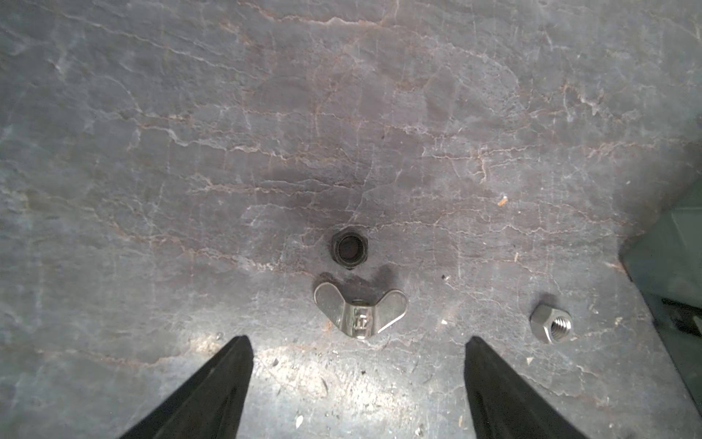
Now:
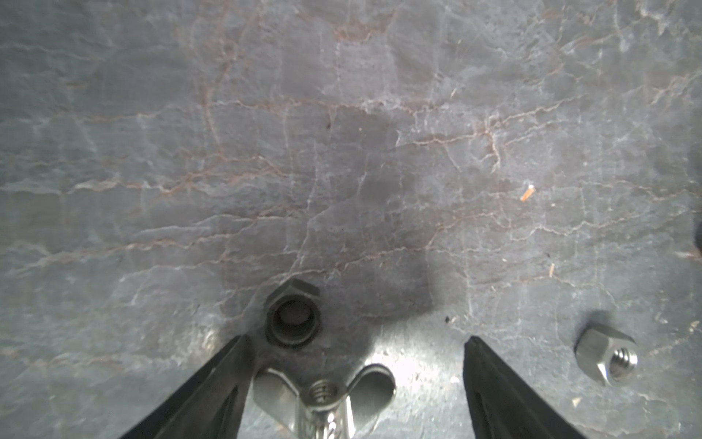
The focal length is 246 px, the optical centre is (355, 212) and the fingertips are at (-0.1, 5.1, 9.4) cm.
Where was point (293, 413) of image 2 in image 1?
[341, 312]
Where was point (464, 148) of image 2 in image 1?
[464, 165]
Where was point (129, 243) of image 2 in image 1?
[257, 187]
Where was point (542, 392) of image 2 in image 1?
[505, 347]
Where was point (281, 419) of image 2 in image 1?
[331, 317]
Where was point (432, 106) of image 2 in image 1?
[446, 135]
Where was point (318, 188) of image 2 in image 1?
[371, 174]
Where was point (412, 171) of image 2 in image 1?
[430, 173]
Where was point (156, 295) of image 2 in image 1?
[266, 222]
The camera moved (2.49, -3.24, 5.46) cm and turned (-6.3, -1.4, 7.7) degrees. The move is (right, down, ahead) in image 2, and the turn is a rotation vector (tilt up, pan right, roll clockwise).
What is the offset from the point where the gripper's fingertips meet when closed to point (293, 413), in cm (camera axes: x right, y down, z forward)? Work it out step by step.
In image 1: (341, 312)
Lens distortion: small
With the camera's turn undone = (341, 312) rotated by (6.3, 1.4, -7.7) degrees = (359, 282)
Shift in y = 282 - 413 = -131 px
Pixels from centre = 282 - 212 = 70 px
Depth = (focal length * move down - pixels from centre * move ahead) / shift = (246 * (-3.24) - 70 * 5.46) / (-131) = (-797.04 - 382.2) / (-131) = -1179.24 / (-131) = 9.0 cm
Right of the camera ≈ -2.3 cm
Down from the camera ≈ 6.9 cm
Offset = (right, down, depth) - fingertips = (-2.3, 6.9, 9.0) - (-0.1, 5.1, 9.4) = (-2.2, 1.8, -0.4) cm
Between the fingers? maybe
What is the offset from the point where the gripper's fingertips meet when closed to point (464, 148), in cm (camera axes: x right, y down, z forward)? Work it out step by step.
In image 1: (464, 165)
Lens distortion: small
With the camera's turn undone = (464, 165) rotated by (6.3, 1.4, -7.7) degrees = (465, 120)
Shift in y = 120 - 148 = -28 px
Pixels from centre = 120 - 212 = -92 px
Depth = (focal length * move down - pixels from centre * move ahead) / shift = (246 * (-3.24) - (-92) * 5.46) / (-28) = (-797.04 - (-502.32)) / (-28) = -294.72 / (-28) = 10.5 cm
Right of the camera = (x - centre x) * depth / focal length = (464 - 355) * 10.5 / 246 = 4.7 cm
Down from the camera = (y - centre y) * depth / focal length = (148 - 212) * 10.5 / 246 = -2.7 cm
Offset = (right, down, depth) - fingertips = (4.7, -2.7, 10.5) - (-0.1, 5.1, 9.4) = (4.8, -7.8, 1.1) cm
Between the fingers? no
